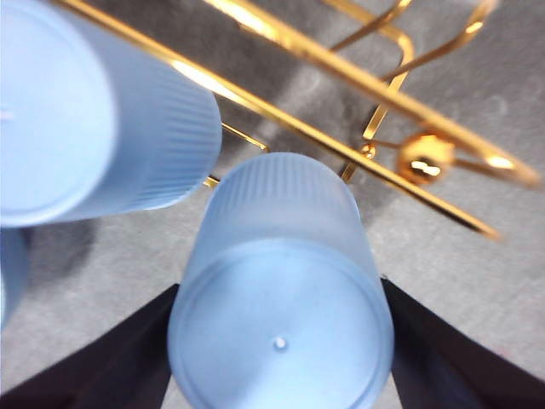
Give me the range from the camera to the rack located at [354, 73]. 0.220 metres
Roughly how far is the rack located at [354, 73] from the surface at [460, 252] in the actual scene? 0.131 metres
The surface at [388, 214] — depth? 0.242 metres
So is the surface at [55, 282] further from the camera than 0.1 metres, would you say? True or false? true
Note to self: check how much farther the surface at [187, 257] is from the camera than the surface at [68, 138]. 0.162 metres
